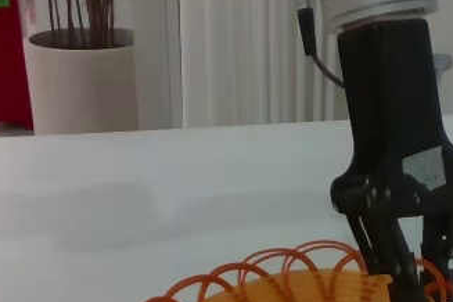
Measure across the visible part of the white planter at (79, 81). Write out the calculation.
Physical size ~ 30.1 cm
Endpoints: (29, 84), (134, 79)
Size in the image = sqrt((134 - 29)**2 + (84 - 79)**2) = 105 px
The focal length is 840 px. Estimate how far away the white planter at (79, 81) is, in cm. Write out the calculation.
Depth = focal length * physical size / size in the image = 840 * 30.1 / 105 = 240.8 cm
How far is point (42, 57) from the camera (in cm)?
238.0
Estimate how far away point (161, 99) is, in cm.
258.8
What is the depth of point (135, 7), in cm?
247.0
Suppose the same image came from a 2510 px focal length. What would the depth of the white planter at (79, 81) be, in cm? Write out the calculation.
Depth = focal length * physical size / size in the image = 2510 * 30.1 / 105 = 719.5 cm
